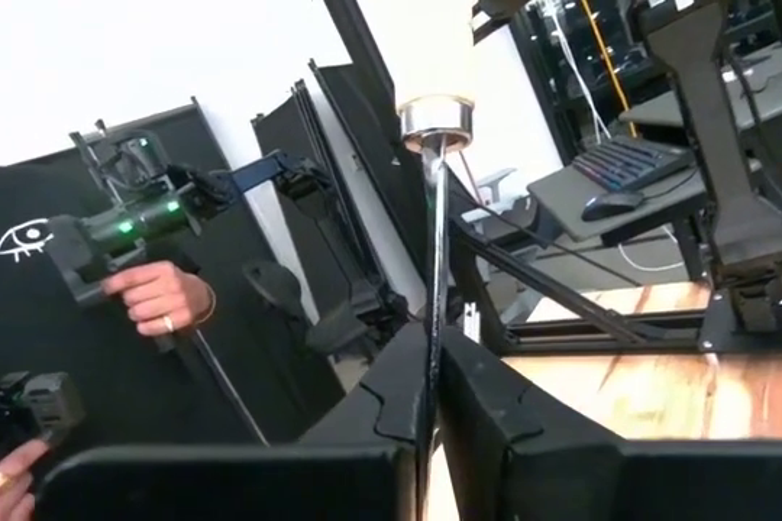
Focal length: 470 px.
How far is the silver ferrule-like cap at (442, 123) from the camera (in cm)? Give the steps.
True span ≈ 1.5 cm
Edges: (402, 125), (471, 122)
Span in pixels = √((471 - 402)² + (125 - 122)²) = 69 px
Depth = focal length · true span / span in pixels = 470 · 1.5 / 69 = 10.2 cm
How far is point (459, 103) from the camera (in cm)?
10.1
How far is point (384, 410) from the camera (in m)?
0.066
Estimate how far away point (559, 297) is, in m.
0.678
